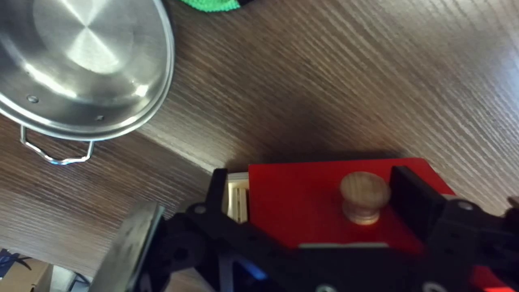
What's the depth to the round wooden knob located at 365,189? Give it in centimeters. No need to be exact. Approximately 14 centimeters
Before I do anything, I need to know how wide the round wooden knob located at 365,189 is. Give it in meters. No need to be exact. Approximately 0.02 meters
